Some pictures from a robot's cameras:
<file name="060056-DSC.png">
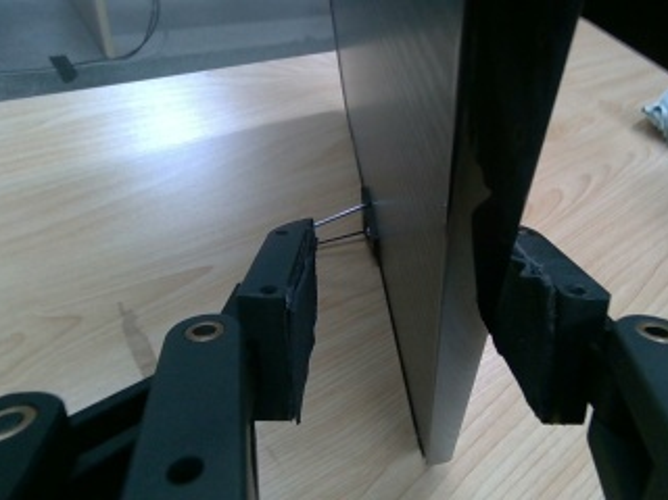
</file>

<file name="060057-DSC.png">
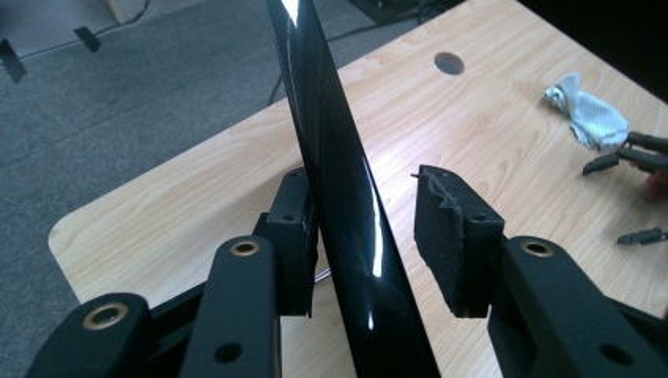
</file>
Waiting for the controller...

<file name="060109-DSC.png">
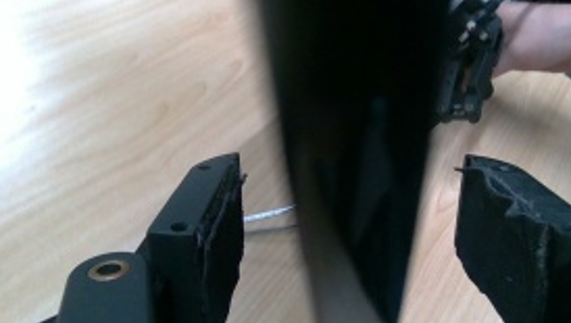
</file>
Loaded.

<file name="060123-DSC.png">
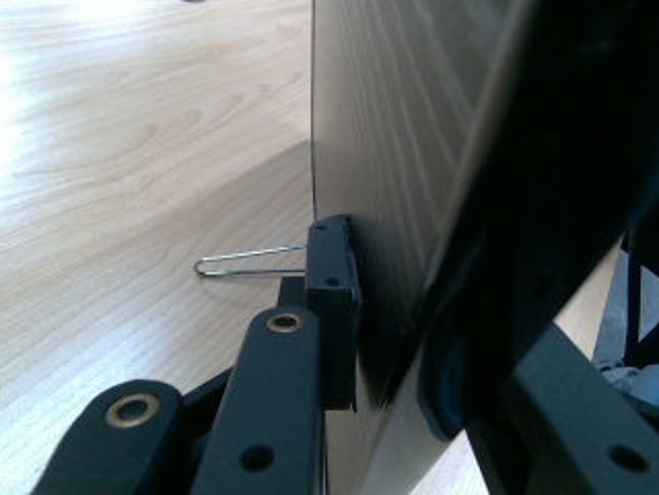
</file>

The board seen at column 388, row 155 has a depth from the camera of 7.3 cm.
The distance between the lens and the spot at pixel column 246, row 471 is 5.0 cm.
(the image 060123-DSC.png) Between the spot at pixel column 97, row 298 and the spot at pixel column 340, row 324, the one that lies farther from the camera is the spot at pixel column 97, row 298.
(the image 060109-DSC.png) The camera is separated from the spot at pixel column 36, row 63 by 37.6 cm.
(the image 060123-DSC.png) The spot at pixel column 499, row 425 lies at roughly 6.9 cm from the camera.
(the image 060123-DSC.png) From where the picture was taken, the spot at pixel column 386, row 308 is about 7.2 cm away.
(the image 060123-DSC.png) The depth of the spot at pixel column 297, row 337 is 7.2 cm.
